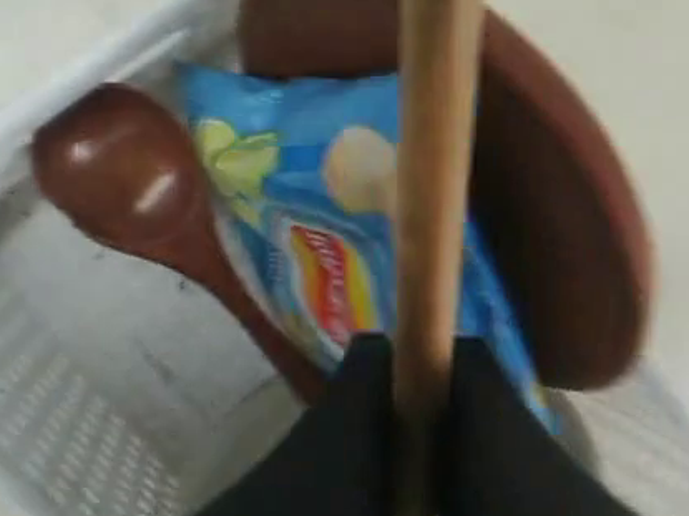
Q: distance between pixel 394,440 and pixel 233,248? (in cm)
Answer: 15.6 cm
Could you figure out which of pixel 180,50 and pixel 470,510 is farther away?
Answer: pixel 180,50
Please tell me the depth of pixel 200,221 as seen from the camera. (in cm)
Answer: 23.4 cm
